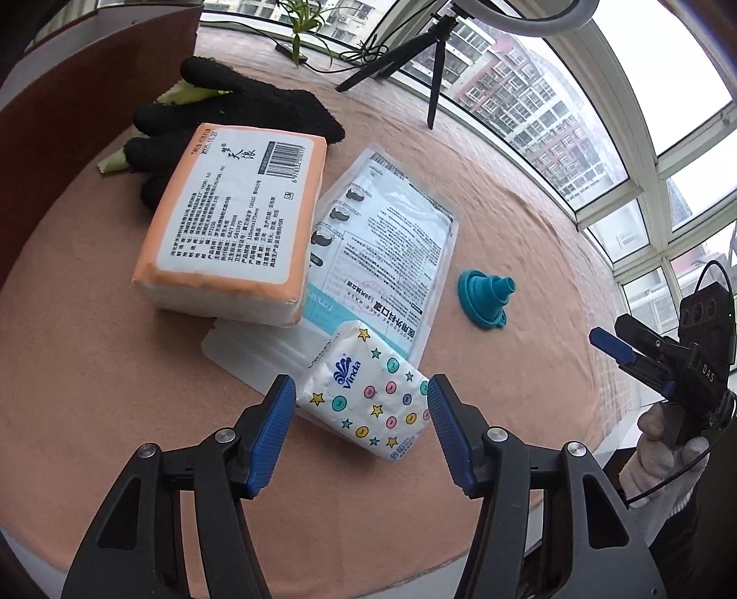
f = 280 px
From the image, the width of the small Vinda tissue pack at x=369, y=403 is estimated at 53 mm.
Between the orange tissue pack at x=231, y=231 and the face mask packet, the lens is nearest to the orange tissue pack.
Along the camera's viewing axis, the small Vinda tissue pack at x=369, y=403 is 139 mm out.
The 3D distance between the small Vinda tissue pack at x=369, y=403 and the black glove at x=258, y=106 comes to 230 mm.
